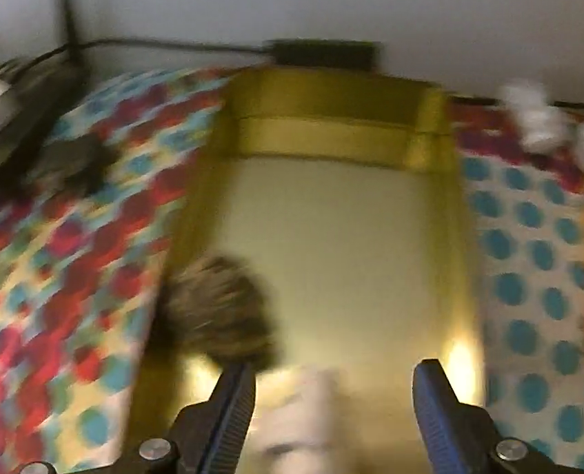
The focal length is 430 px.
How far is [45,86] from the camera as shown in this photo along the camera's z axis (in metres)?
0.322

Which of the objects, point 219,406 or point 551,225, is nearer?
point 219,406

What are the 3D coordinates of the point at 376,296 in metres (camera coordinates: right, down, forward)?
(0.049, 0.034, 0.239)

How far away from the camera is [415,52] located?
0.339m

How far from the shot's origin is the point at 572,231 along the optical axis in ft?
0.861

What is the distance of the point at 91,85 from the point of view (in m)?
0.361

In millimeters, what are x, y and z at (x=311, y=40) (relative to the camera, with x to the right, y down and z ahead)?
(15, -174, 345)

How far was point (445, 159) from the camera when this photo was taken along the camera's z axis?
252mm

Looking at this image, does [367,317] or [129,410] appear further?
[367,317]

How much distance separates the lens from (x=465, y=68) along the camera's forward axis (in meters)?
0.340

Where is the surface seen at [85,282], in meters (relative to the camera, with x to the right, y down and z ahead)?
(-0.137, 0.028, 0.255)

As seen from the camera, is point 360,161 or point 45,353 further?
point 360,161

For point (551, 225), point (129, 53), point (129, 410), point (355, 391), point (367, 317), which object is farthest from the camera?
point (129, 53)

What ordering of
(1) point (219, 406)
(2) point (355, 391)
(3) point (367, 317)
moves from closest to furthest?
(1) point (219, 406) → (2) point (355, 391) → (3) point (367, 317)

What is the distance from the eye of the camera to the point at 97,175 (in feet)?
0.955

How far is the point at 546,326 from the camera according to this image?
227mm

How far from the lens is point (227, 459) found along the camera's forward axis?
0.082 m

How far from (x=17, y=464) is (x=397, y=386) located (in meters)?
0.235

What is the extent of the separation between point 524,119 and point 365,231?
0.550 feet

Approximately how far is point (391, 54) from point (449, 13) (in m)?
0.065

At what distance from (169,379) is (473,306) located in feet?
0.524

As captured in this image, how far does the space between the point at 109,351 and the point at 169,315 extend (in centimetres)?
7.5

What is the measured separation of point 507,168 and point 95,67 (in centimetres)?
39.7
